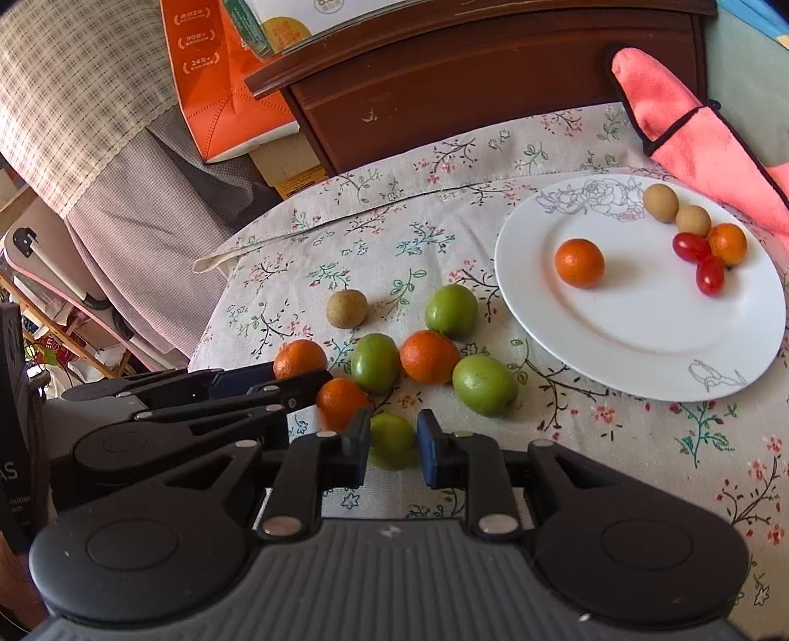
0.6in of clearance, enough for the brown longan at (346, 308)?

no

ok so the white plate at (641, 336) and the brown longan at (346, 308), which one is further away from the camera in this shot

the brown longan

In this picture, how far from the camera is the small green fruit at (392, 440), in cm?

approx. 13.6cm

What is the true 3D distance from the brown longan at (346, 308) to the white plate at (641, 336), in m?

approx. 0.181m

